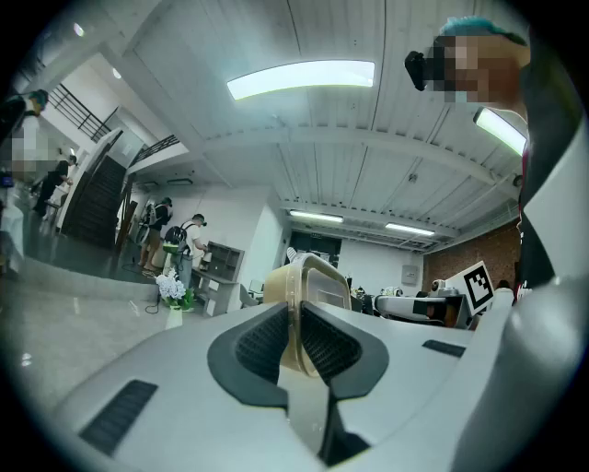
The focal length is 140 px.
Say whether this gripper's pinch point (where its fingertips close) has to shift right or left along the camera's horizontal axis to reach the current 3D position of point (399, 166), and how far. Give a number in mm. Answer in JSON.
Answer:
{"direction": "right", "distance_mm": 1718}

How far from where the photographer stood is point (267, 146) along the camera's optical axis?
6.974ft

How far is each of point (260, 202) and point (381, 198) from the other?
8.948 feet

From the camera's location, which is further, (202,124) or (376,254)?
(376,254)

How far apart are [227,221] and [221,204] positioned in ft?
2.01

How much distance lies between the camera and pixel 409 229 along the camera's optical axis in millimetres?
2893

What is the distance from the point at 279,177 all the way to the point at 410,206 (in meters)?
3.14

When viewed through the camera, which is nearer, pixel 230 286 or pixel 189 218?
pixel 230 286

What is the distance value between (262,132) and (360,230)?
3905 mm

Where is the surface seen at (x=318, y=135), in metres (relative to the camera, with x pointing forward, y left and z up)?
(1.615, -0.330, 1.305)

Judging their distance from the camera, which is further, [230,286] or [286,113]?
[230,286]

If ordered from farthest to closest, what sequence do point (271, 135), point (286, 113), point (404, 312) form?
point (271, 135)
point (286, 113)
point (404, 312)

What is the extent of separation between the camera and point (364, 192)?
108.08 inches

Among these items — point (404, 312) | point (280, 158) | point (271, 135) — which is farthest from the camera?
point (280, 158)

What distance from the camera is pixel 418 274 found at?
170.76 inches

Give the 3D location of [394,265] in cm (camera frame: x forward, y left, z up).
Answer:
(466.4, -387.9, -118.8)

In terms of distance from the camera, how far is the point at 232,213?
3.13 meters

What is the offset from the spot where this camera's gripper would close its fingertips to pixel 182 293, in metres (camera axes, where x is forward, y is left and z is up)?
(0.373, 0.489, -0.203)

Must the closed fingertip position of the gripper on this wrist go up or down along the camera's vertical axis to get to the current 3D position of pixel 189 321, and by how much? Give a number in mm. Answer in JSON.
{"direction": "down", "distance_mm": 1353}

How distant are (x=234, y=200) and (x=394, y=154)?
3.40m

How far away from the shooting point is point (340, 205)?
3.52 metres

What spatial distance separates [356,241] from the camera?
519.4cm

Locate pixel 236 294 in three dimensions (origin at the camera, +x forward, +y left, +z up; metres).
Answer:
(2.518, 1.123, -1.187)

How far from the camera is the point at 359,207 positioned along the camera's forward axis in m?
3.41

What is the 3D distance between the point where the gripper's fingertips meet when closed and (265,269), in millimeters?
3742

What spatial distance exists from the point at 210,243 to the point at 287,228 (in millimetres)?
2811

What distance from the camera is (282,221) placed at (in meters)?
4.36
